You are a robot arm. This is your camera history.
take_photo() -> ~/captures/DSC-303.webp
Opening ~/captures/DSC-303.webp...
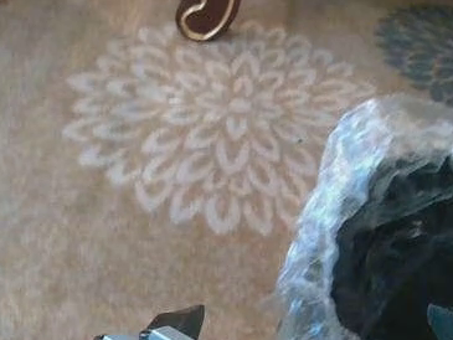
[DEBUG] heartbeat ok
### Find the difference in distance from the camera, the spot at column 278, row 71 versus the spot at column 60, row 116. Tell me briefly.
118 mm.

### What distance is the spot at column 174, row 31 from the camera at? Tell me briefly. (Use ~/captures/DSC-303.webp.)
Around 812 mm.

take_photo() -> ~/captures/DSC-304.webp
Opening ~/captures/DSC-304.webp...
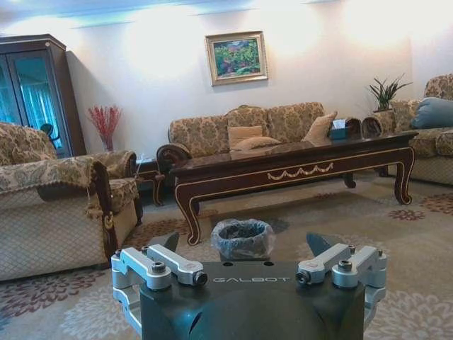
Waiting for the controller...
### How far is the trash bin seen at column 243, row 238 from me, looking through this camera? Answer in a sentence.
I'd say 1099 mm.

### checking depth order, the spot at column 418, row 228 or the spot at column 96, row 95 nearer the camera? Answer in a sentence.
The spot at column 418, row 228 is in front.

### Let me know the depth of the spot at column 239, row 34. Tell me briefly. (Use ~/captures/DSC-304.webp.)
3769 mm from the camera.

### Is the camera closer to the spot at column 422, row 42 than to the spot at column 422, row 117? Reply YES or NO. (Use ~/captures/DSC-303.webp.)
NO.

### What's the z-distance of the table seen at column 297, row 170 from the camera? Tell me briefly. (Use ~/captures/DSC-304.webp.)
Approximately 1858 mm.

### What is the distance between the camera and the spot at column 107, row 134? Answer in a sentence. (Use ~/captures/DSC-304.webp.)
That's 3576 mm.

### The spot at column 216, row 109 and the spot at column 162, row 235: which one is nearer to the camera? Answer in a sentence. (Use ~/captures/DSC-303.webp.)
The spot at column 162, row 235 is in front.

